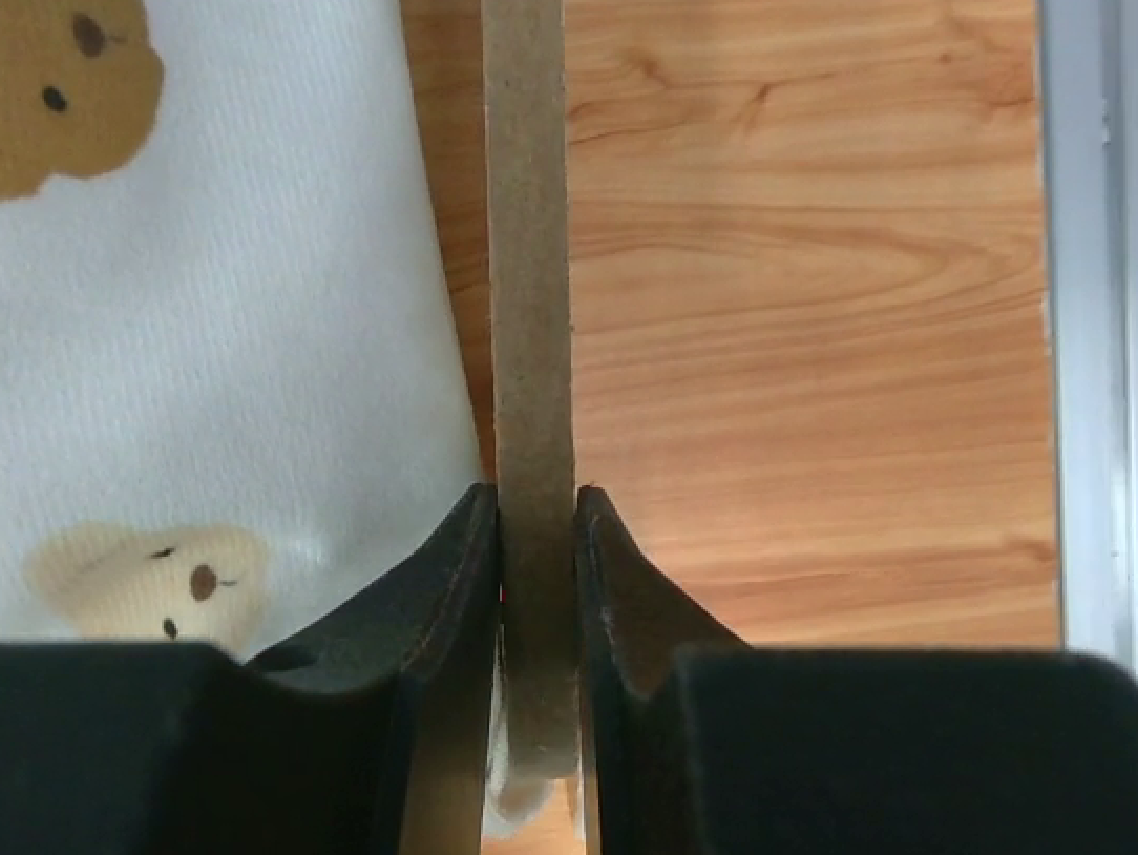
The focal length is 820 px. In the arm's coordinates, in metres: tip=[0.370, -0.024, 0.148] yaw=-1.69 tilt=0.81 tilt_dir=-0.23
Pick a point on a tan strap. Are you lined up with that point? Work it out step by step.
Tan strap: pixel (546, 414)
Where the gripper would land if lowered vertically: (540, 506)
Gap right in the image ~ 0.000 m
Gap up in the image ~ 0.018 m
Image right, in the arm's axes = (cos(yaw), sin(yaw)) = (cos(-1.69), sin(-1.69)) = (-0.119, -0.993)
Image up, in the arm's axes = (-sin(yaw), cos(yaw)) = (0.993, -0.119)
Move = gap right * image right + gap up * image up = 0.000 * (-0.119, -0.993) + 0.018 * (0.993, -0.119) = (0.018, -0.002) m
Goal = tip + move = (0.370, -0.024) + (0.018, -0.002) = (0.388, -0.026) m
Length of the move = sqrt(0.018**2 + (-0.002)**2) = 0.018 m
Lined up (within 0.02 m)? 0.018 < 0.02, so yes
